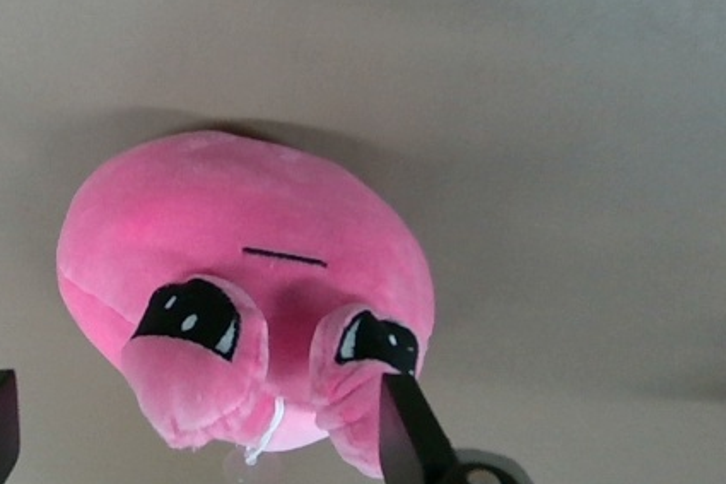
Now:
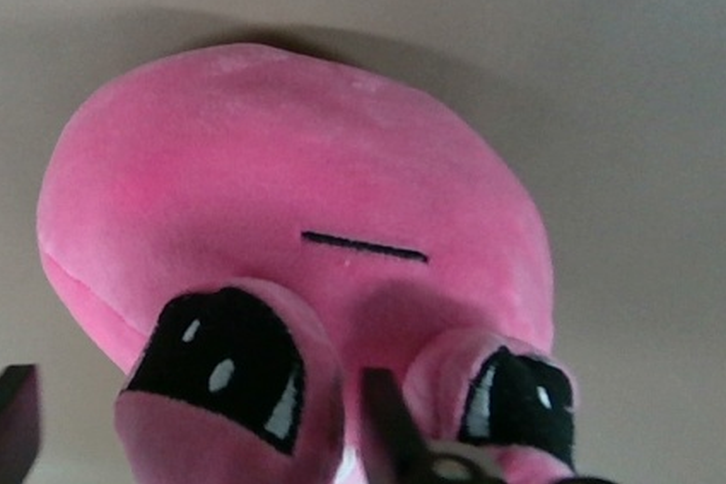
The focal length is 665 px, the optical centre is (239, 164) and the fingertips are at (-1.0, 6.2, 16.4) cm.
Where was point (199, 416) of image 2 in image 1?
[176, 342]
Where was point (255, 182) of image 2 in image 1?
[212, 217]
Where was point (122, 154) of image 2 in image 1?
[123, 203]
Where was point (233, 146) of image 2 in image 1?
[197, 194]
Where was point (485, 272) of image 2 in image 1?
[366, 275]
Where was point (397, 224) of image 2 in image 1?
[305, 242]
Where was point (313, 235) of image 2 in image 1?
[249, 249]
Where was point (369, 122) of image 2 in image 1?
[289, 179]
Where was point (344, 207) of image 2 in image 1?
[270, 232]
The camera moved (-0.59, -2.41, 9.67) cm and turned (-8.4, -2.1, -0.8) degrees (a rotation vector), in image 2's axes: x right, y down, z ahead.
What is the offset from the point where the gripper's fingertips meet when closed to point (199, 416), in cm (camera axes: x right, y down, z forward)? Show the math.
Match in image 1: (176, 342)
Lens distortion: small
Without the rotation = (176, 342) rotated by (8.4, 2.1, 0.8) degrees = (200, 240)
Disparity in y = 240 - 416 = -176 px
Pixels from centre = 240 - 164 = 76 px
Depth = (focal length * move down - pixels from centre * move ahead) / disparity = (665 * (-2.41) - 76 * 9.67) / (-176) = (-1602.65 - 734.92) / (-176) = -2337.57 / (-176) = 13.3 cm
Right of the camera = (x - centre x) * depth / focal length = (199 - 239) * 13.3 / 665 = -0.8 cm
Down from the camera = (y - centre y) * depth / focal length = (416 - 164) * 13.3 / 665 = 5.0 cm
Offset = (right, down, depth) - fingertips = (-0.8, 5.0, 13.3) - (-1.0, 6.2, 16.4) = (0.2, -1.2, -3.1) cm
Between the fingers? maybe
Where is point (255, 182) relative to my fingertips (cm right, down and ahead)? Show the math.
Match in image 1: (212, 217)
Lens distortion: small
Without the rotation = (212, 217) rotated by (8.4, 2.1, 0.8) degrees = (236, 119)
Disparity in y = 119 - 182 = -63 px
Pixels from centre = 119 - 164 = -45 px
Depth = (focal length * move down - pixels from centre * move ahead) / disparity = (665 * (-2.41) - (-45) * 9.67) / (-63) = (-1602.65 - (-435.15)) / (-63) = -1167.5 / (-63) = 18.5 cm
Right of the camera = (x - centre x) * depth / focal length = (255 - 239) * 18.5 / 665 = 0.4 cm
Down from the camera = (y - centre y) * depth / focal length = (182 - 164) * 18.5 / 665 = 0.5 cm
Offset = (right, down, depth) - fingertips = (0.4, 0.5, 18.5) - (-1.0, 6.2, 16.4) = (1.4, -5.7, 2.1) cm
Between the fingers? no
